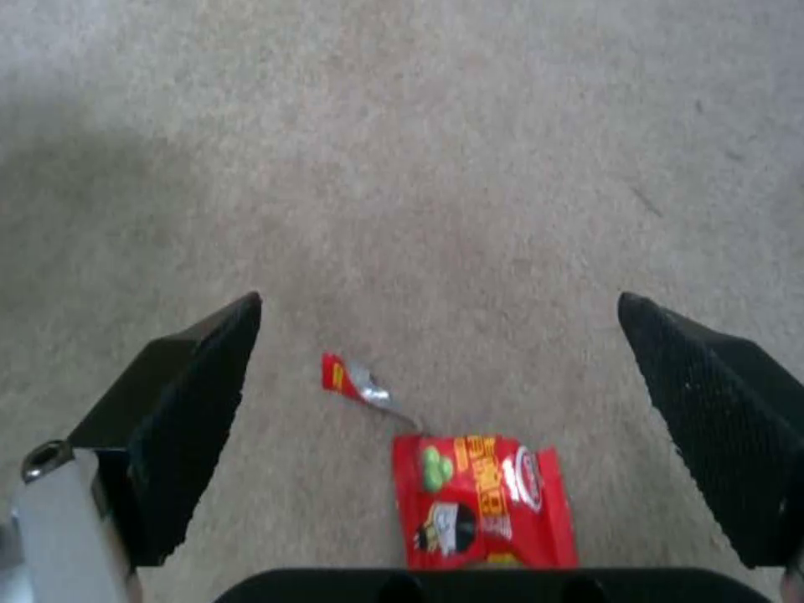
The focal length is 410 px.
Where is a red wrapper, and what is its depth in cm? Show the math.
Position in the image: (481, 499)
Edge pixels: (397, 502), (566, 500)
Apparent size = sqrt((566 - 397)**2 + (502 - 500)**2) = 169 px
Real size ~ 7.2 cm
Distance = focal length * real size / apparent size = 410 * 7.2 / 169 = 17.5 cm
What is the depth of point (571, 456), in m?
0.18
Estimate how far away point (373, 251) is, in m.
0.23
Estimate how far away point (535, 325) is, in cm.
20.6
